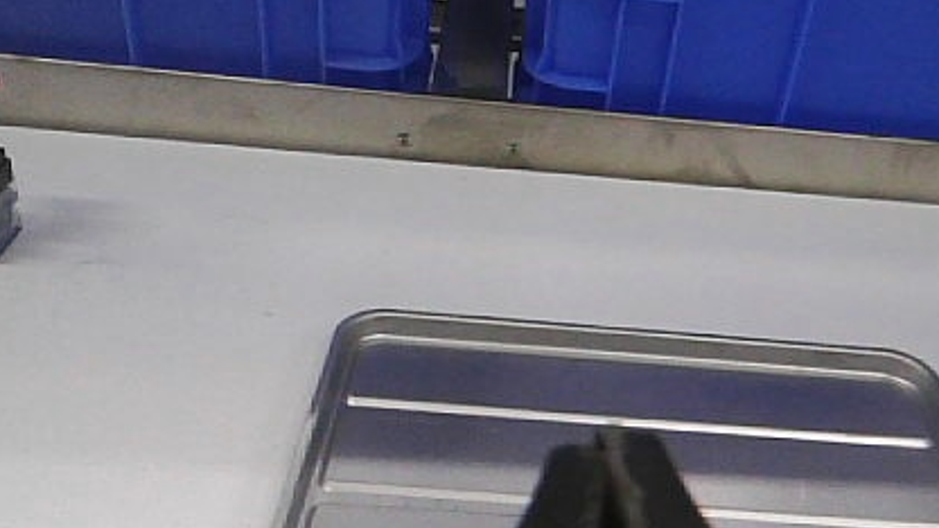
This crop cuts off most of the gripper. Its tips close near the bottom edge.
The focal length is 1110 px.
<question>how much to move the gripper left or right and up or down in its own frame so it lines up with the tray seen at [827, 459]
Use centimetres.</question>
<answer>8.2 right and 15.0 down</answer>
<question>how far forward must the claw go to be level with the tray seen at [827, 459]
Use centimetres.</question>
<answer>24.8</answer>
